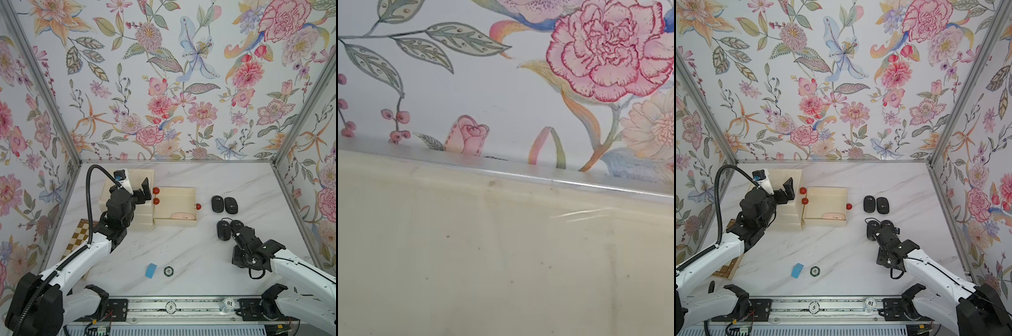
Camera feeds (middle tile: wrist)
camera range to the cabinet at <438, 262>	161 mm.
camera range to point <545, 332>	140 mm.
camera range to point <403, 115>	575 mm.
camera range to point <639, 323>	142 mm.
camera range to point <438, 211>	177 mm.
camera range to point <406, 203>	181 mm.
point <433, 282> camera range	155 mm.
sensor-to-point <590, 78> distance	497 mm.
